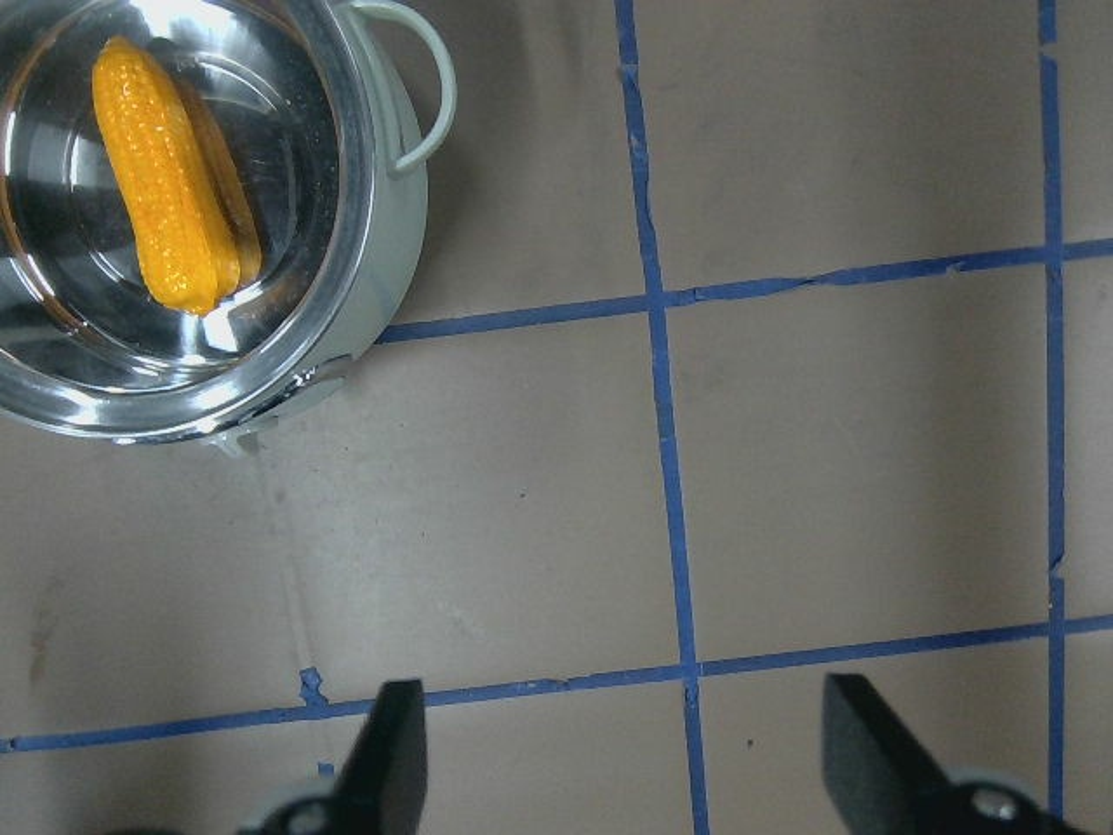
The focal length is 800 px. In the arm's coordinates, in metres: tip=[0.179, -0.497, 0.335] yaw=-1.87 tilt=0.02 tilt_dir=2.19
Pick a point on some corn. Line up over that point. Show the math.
Corn: pixel (183, 233)
Going straight down, the gripper lands at: (589, 451)
Error right in the image ≈ -0.195 m
Error up in the image ≈ 0.124 m
Image right, in the arm's axes = (cos(yaw), sin(yaw)) = (cos(-1.87), sin(-1.87)) = (-0.295, -0.956)
Image up, in the arm's axes = (-sin(yaw), cos(yaw)) = (0.956, -0.295)
Move = error right × image right + error up × image up = -0.195 × (-0.295, -0.956) + 0.124 × (0.956, -0.295) = (0.176, 0.150) m
New position = tip + move = (0.179, -0.497) + (0.176, 0.150) = (0.355, -0.347) m
Length of the move = √(0.176² + 0.150²) = 0.231 m
Already lined up (within 0.02 m)? 0.231 ≥ 0.02, so no
